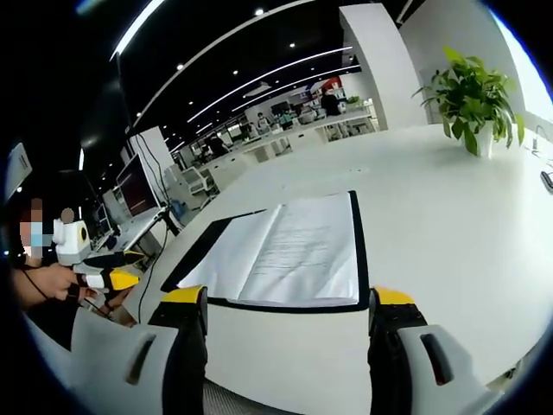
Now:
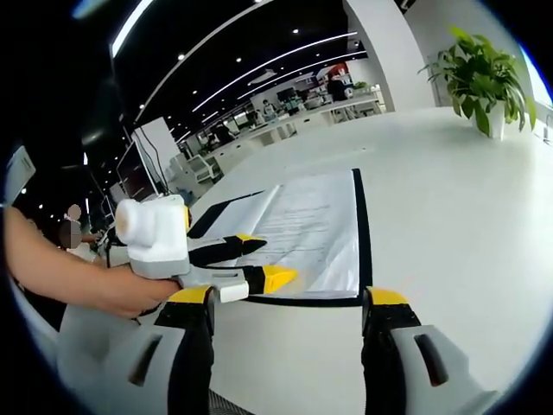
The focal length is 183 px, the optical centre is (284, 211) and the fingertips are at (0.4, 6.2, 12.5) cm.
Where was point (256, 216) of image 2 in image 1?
[262, 234]
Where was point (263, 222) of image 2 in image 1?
[270, 240]
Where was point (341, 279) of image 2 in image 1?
[344, 288]
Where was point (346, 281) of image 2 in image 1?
[348, 290]
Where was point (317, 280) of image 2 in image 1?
[323, 289]
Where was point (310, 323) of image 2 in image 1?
[317, 326]
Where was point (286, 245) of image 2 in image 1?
[293, 261]
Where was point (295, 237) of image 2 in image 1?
[300, 254]
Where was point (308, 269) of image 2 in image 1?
[313, 280]
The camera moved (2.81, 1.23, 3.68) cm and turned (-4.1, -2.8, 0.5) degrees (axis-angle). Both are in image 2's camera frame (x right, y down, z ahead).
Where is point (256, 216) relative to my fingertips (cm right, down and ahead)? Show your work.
Same point in image 1: (262, 234)
Lens distortion: small
With the camera's turn undone = (262, 234) rotated by (4.1, 2.8, -0.5) degrees = (271, 221)
Disparity in x = 271 − 256 = 15 px
Pixels from centre = 271 − 284 = -13 px
Depth = (focal length × move right − pixels from centre × move ahead) ÷ disparity = (183 × 2.81 − (-13) × 3.68) ÷ 15 = (514.23 − (-47.84)) ÷ 15 = 562.07 ÷ 15 = 37.5 cm
Right of the camera = (x − centre x) × depth ÷ focal length = (256 − 284) × 37.5 ÷ 183 = -5.7 cm
Down from the camera = (y − centre y) × depth ÷ focal length = (216 − 211) × 37.5 ÷ 183 = 1.0 cm
From the fingertips = (right, down, depth) − fingertips = (-5.7, 1.0, 37.5) − (0.4, 6.2, 12.5) = (-6.1, -5.2, 25.0) cm
Would closing now pinch that exact spot? no
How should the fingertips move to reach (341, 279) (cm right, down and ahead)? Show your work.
Same point in image 1: (344, 288)
Lens distortion: too large to triangulate
Estimated depth ≈ 17.6 cm
Right of the camera ≈ 6.0 cm
Down from the camera ≈ 7.2 cm
From the fingertips = (right, down, depth) − fingertips = (6.0, 7.2, 17.6) − (0.4, 6.2, 12.5) = (5.6, 1.0, 5.1) cm
Would closing now pinch that exact spot? no
